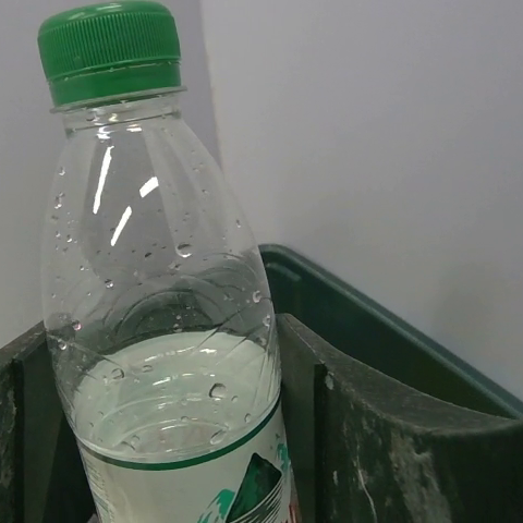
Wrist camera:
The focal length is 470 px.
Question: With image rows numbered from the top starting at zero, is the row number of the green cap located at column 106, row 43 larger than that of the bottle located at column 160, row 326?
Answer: No.

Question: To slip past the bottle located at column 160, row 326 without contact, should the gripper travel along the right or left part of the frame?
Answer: Right.

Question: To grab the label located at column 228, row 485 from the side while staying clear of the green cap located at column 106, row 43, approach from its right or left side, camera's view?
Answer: Right.

